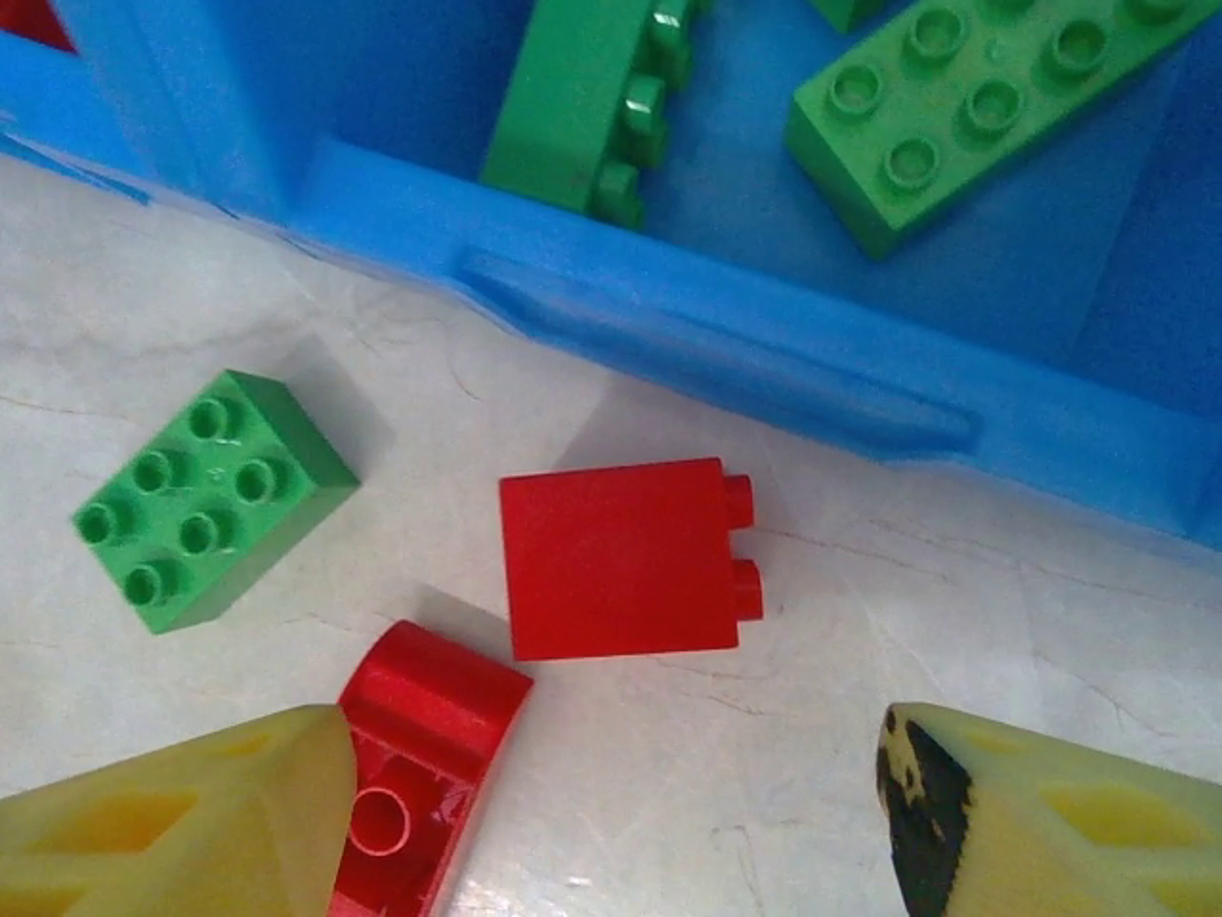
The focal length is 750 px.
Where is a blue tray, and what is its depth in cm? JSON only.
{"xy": [1024, 304], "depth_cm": 14.4}
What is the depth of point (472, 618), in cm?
16.1
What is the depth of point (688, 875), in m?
0.153
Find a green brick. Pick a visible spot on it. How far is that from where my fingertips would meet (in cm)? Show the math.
Where the fingertips would meet: pixel (614, 744), depth ≈ 9.3 cm
Green brick: pixel (231, 486), depth ≈ 14.7 cm
Forward = object depth - fingertip depth = 14.7 - 9.3 = 5.4 cm
Right of the fingertips ≈ -7.4 cm
Down from the fingertips ≈ -3.0 cm
Total distance = √(forward² + right² + down²) = √(5.4² + (-7.4)² + (-3.0)²) = 9.6 cm
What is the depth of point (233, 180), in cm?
11.0
